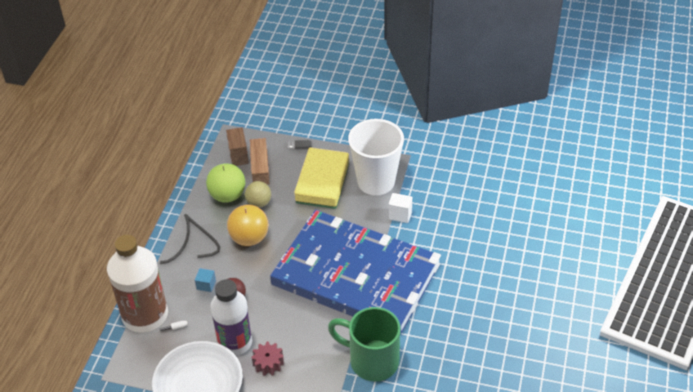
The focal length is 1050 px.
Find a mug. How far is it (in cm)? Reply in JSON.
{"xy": [371, 334], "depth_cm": 152.4}
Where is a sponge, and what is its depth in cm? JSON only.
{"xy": [322, 178], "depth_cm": 172.5}
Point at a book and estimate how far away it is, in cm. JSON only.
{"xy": [355, 268], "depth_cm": 160.4}
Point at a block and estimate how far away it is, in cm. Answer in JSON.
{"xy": [205, 280], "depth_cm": 159.1}
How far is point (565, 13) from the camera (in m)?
2.052
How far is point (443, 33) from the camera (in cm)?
170.7
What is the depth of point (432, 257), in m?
1.615
